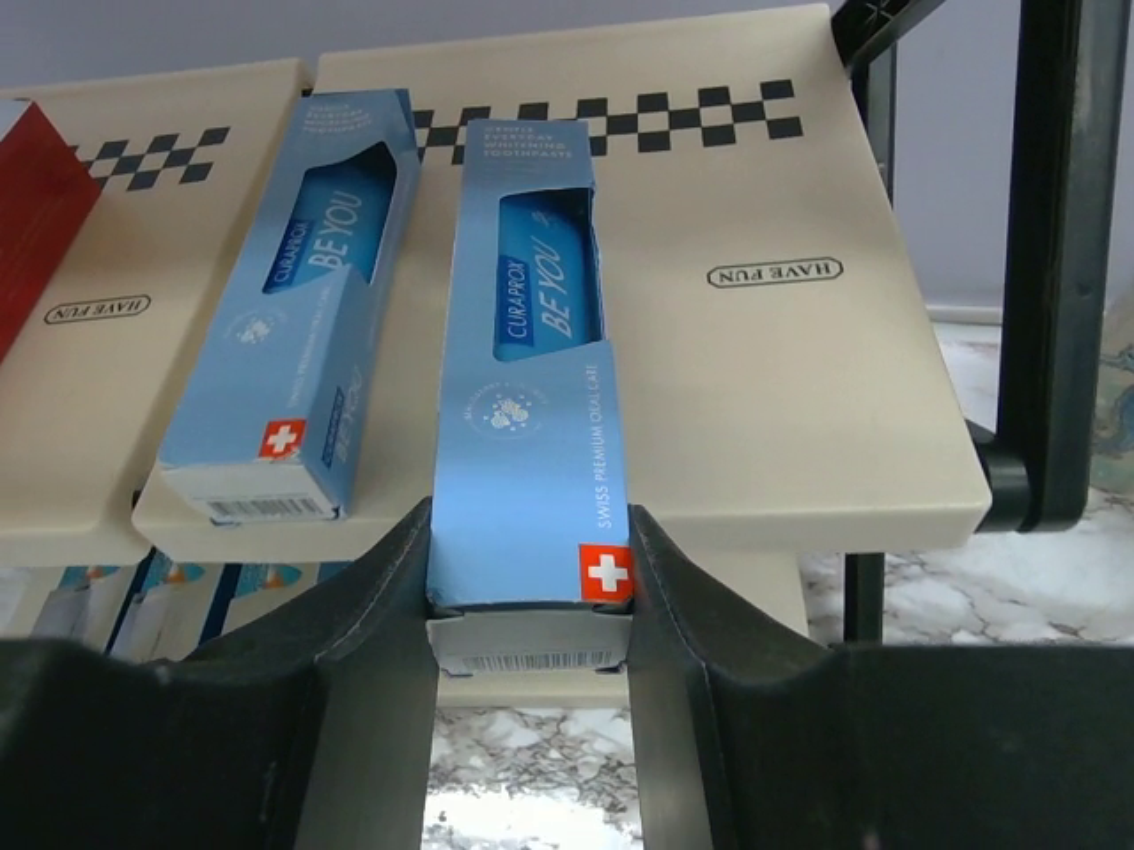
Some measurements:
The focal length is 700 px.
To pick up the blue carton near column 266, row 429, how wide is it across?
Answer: 4.3 centimeters
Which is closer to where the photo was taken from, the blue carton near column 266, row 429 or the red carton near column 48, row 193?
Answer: the blue carton
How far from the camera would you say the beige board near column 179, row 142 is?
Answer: 29.9 centimeters
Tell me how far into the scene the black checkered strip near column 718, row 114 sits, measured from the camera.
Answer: 26.9 centimeters
